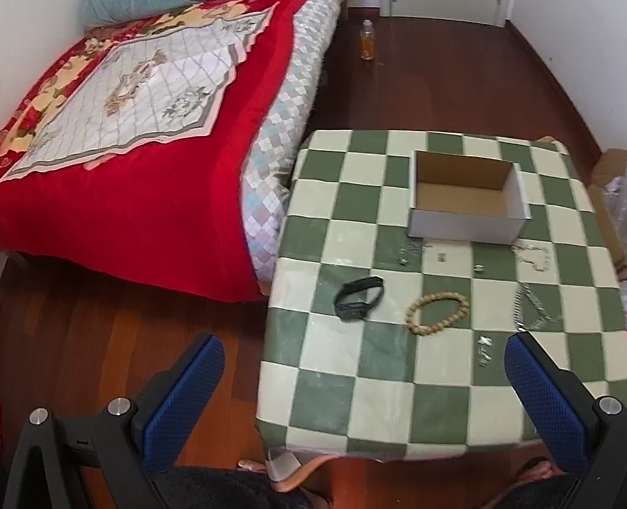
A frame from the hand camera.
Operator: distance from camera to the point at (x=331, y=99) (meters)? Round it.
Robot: 1.42 meters.
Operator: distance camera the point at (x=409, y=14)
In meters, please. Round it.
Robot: 1.89 meters.
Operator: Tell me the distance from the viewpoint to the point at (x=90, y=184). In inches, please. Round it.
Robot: 24 inches.
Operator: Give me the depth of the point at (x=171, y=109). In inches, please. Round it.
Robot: 28 inches.
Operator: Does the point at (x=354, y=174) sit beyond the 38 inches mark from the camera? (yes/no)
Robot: No.
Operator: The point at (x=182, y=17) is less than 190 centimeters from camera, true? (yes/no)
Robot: Yes.
